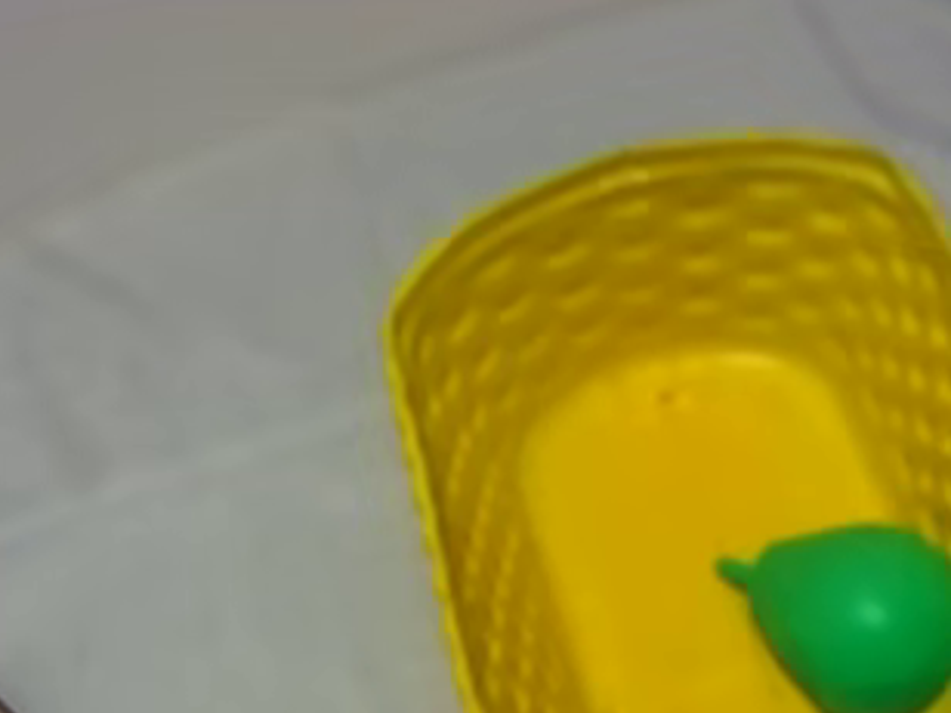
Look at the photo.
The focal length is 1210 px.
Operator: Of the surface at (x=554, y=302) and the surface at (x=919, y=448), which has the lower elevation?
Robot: the surface at (x=919, y=448)
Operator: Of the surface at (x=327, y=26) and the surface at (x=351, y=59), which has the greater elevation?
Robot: the surface at (x=327, y=26)
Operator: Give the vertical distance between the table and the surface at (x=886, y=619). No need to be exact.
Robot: 0.05 m
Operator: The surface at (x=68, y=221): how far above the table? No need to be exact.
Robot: 0.00 m
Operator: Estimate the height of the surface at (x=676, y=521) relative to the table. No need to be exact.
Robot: 0.00 m
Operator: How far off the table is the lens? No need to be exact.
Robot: 0.40 m
